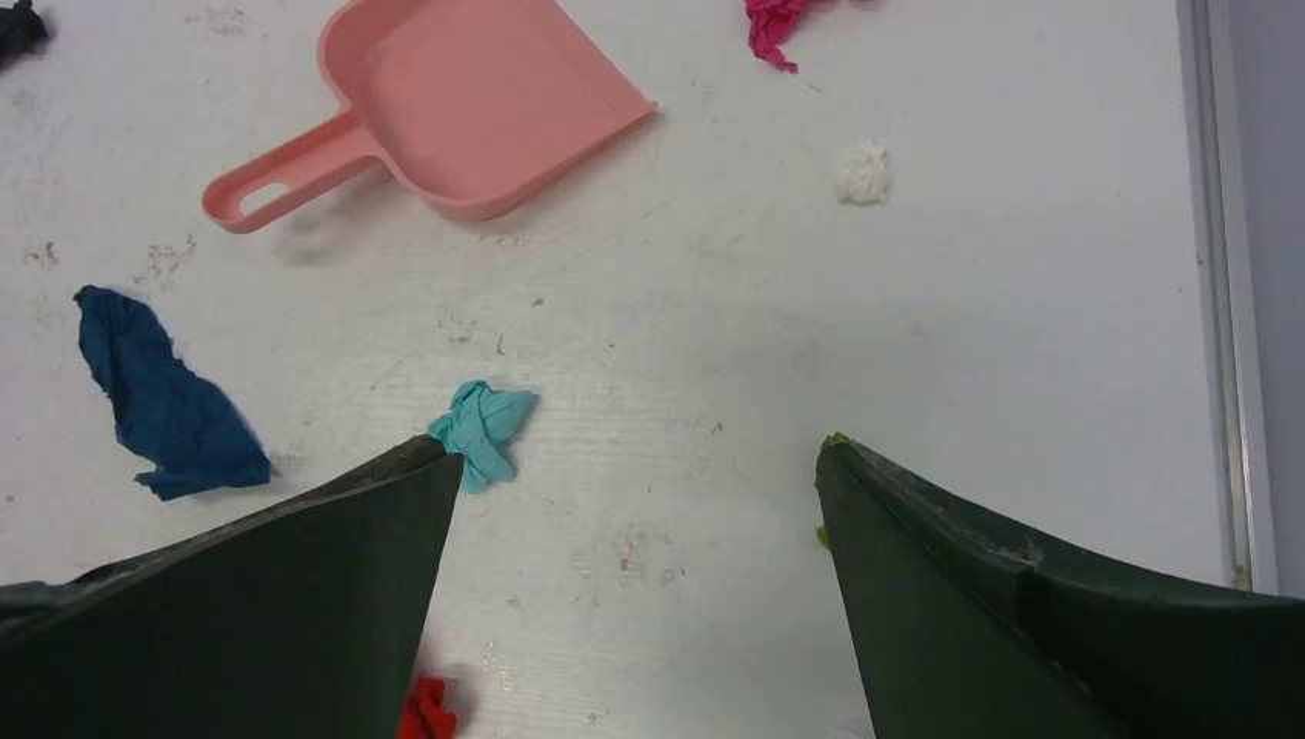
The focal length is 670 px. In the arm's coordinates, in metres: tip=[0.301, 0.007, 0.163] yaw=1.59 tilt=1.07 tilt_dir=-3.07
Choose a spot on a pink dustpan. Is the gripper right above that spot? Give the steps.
Pink dustpan: pixel (482, 93)
Going straight down, the gripper lands at: (670, 477)
Error right in the picture ≈ -0.099 m
Error up in the picture ≈ 0.200 m
Picture right, in the arm's axes = (cos(yaw), sin(yaw)) = (cos(1.59), sin(1.59)) = (-0.019, 1.000)
Picture up, in the arm's axes = (-sin(yaw), cos(yaw)) = (-1.000, -0.019)
Move = error right × picture right + error up × picture up = -0.099 × (-0.019, 1.000) + 0.200 × (-1.000, -0.019) = (-0.198, -0.103) m
New position = tip + move = (0.301, 0.007) + (-0.198, -0.103) = (0.103, -0.096) m
Distance to move = √((-0.198)² + (-0.103)²) = 0.223 m
Lined up (within 0.02 m)? 0.223 ≥ 0.02, so no
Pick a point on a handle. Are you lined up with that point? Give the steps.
Handle: pixel (323, 154)
Going straight down, the gripper lands at: (670, 477)
Error right in the picture ≈ -0.166 m
Error up in the picture ≈ 0.152 m
Picture right, in the arm's axes = (cos(yaw), sin(yaw)) = (cos(1.59), sin(1.59)) = (-0.019, 1.000)
Picture up, in the arm's axes = (-sin(yaw), cos(yaw)) = (-1.000, -0.019)
Move = error right × picture right + error up × picture up = -0.166 × (-0.019, 1.000) + 0.152 × (-1.000, -0.019) = (-0.149, -0.169) m
New position = tip + move = (0.301, 0.007) + (-0.149, -0.169) = (0.152, -0.162) m
Distance to move = √((-0.149)² + (-0.169)²) = 0.225 m
Lined up (within 0.02 m)? 0.225 ≥ 0.02, so no
